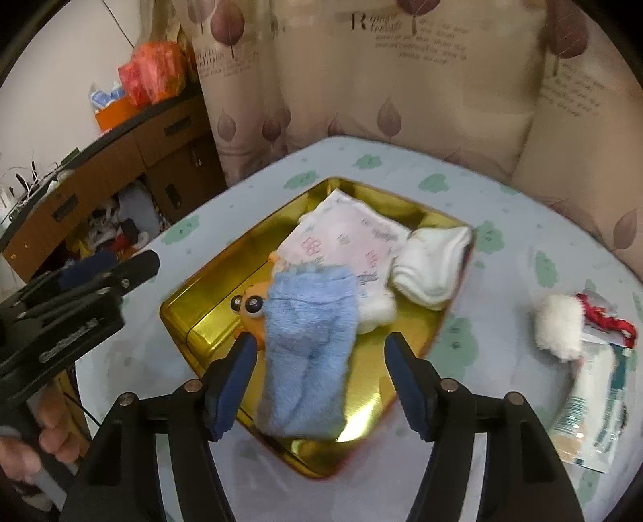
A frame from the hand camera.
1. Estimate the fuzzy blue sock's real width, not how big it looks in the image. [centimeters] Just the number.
5.0
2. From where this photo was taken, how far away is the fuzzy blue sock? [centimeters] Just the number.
14.0
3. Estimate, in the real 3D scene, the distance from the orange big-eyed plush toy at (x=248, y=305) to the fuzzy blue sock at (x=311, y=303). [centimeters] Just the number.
5.1
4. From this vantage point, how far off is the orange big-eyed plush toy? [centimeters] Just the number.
16.5
